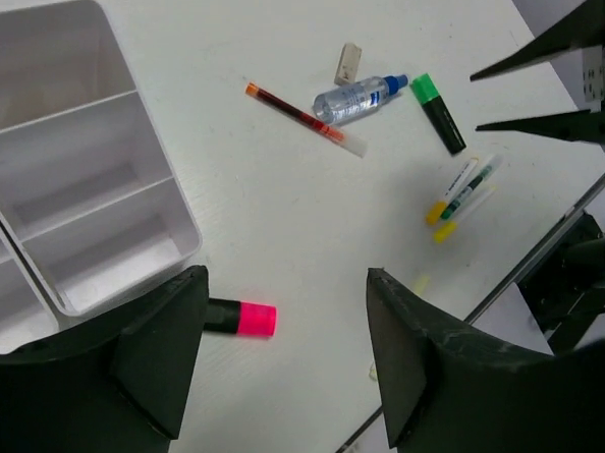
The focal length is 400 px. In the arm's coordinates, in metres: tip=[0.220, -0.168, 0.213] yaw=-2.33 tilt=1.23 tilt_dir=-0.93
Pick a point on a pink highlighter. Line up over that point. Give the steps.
Pink highlighter: pixel (227, 316)
Spot straight below the gripper: (188, 318)
Offset right in the picture: about 0.028 m
Offset up in the picture: about 0.002 m
Picture right, in the arm's axes = (cos(yaw), sin(yaw)) = (cos(-2.33), sin(-2.33)) = (-0.688, -0.725)
Picture up, in the arm's axes = (-sin(yaw), cos(yaw)) = (0.725, -0.688)
Move = offset right * picture right + offset up * picture up = 0.028 * (-0.688, -0.725) + 0.002 * (0.725, -0.688) = (-0.018, -0.022) m
Target = tip + move = (0.220, -0.168) + (-0.018, -0.022) = (0.202, -0.190) m
Length of the move = sqrt((-0.018)^2 + (-0.022)^2) = 0.028 m
Already lined up (within 0.02 m)? 0.028 >= 0.02, so no
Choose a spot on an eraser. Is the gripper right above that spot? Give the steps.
Eraser: pixel (351, 53)
Spot straight below the gripper: (188, 318)
Offset right in the picture: about 0.154 m
Offset up in the picture: about 0.302 m
Picture right, in the arm's axes = (cos(yaw), sin(yaw)) = (cos(-2.33), sin(-2.33)) = (-0.688, -0.725)
Picture up, in the arm's axes = (-sin(yaw), cos(yaw)) = (0.725, -0.688)
Move = offset right * picture right + offset up * picture up = 0.154 * (-0.688, -0.725) + 0.302 * (0.725, -0.688) = (0.113, -0.319) m
Target = tip + move = (0.220, -0.168) + (0.113, -0.319) = (0.333, -0.487) m
Length of the move = sqrt(0.113^2 + (-0.319)^2) = 0.338 m
Lined up (within 0.02 m)? 0.338 >= 0.02, so no
